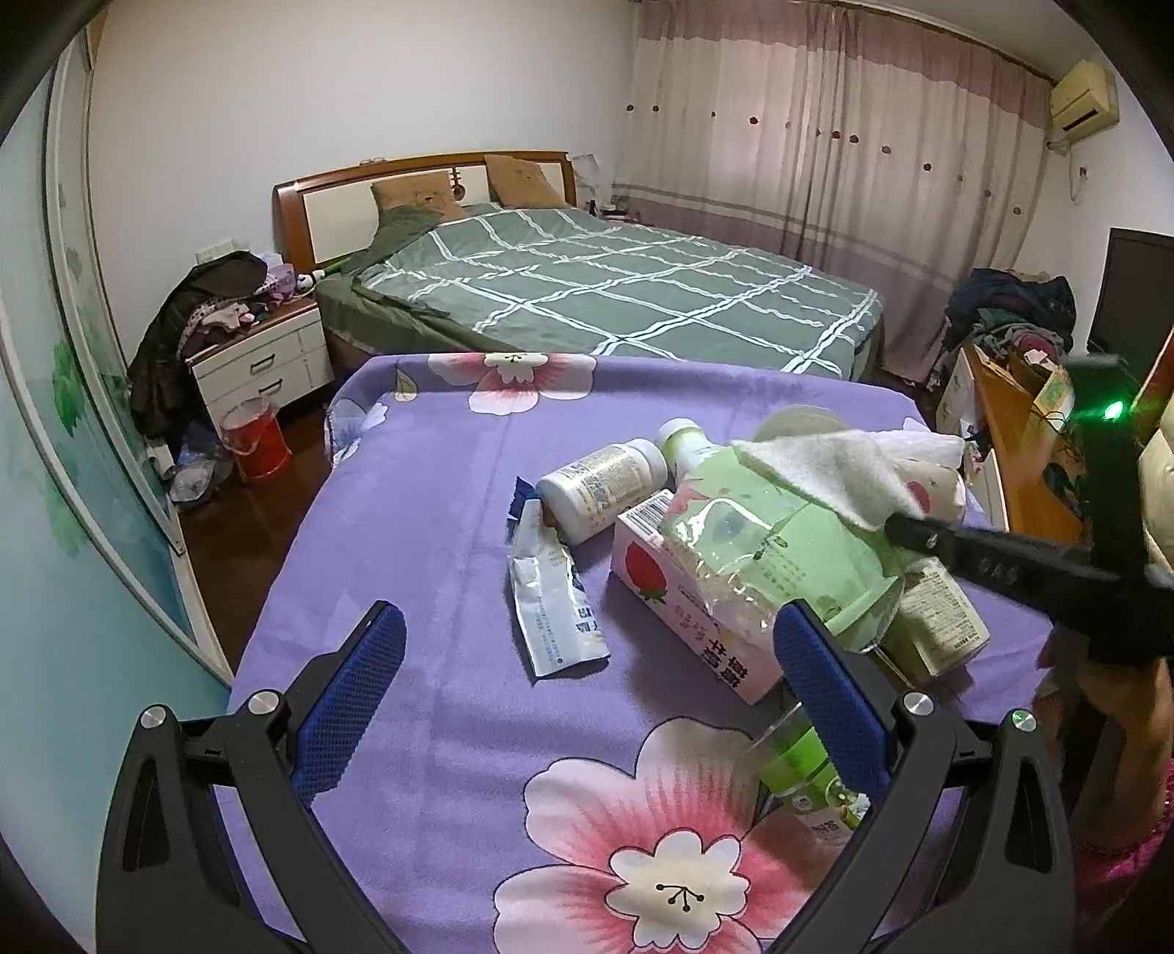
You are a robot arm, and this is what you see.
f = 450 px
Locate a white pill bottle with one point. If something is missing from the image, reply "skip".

x=602, y=485

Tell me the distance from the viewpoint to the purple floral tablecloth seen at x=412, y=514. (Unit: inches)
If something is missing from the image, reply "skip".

12.1

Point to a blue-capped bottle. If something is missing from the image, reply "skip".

skip

